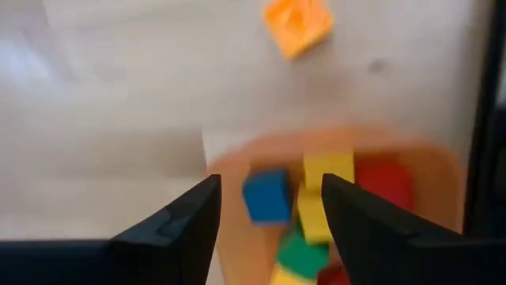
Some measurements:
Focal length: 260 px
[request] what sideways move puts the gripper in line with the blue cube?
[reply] 0.002m left
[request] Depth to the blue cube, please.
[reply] 0.175m
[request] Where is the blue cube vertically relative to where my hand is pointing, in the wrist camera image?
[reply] 0.040m down
